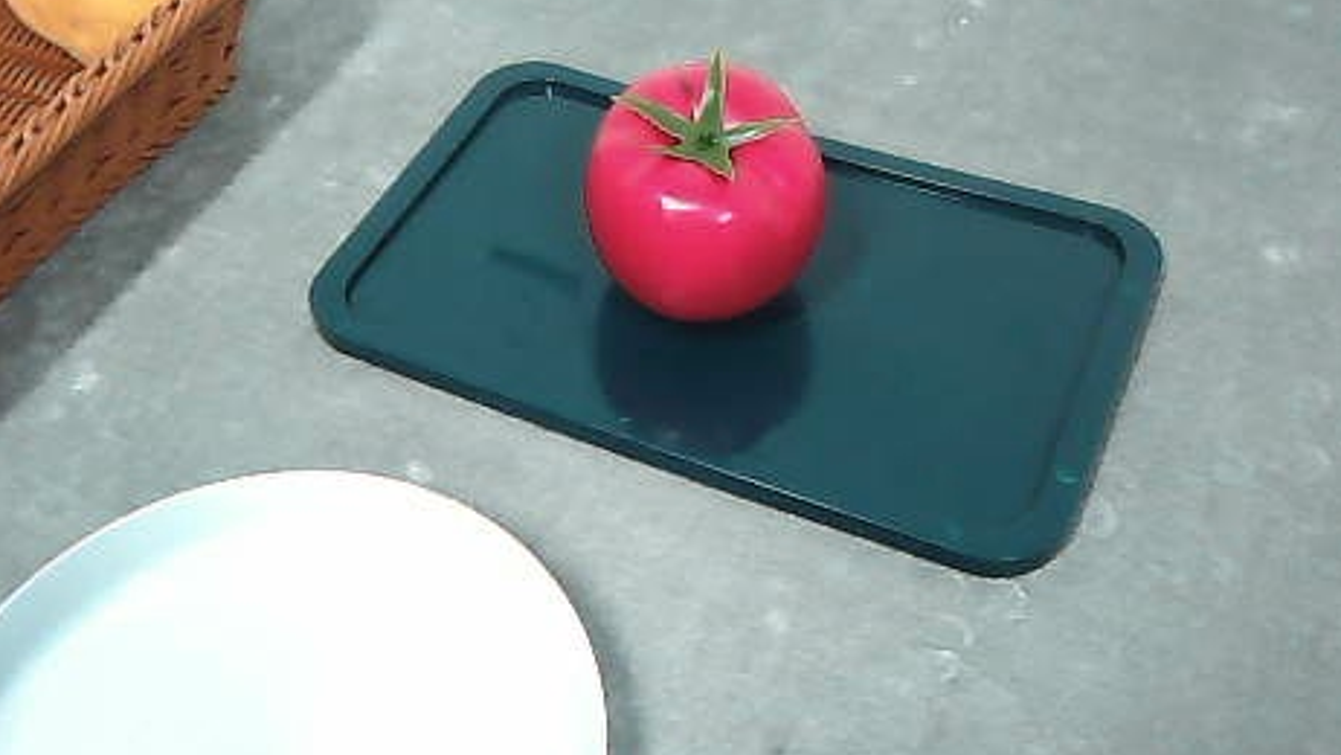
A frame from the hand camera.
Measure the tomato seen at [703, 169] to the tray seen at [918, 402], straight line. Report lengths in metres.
Around 0.102 metres.
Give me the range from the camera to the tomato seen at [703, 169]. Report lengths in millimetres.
The depth is 397 millimetres.
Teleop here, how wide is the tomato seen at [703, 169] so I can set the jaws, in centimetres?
Probably around 7.5 centimetres.
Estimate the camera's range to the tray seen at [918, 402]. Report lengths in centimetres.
It's roughly 42.2 centimetres from the lens.
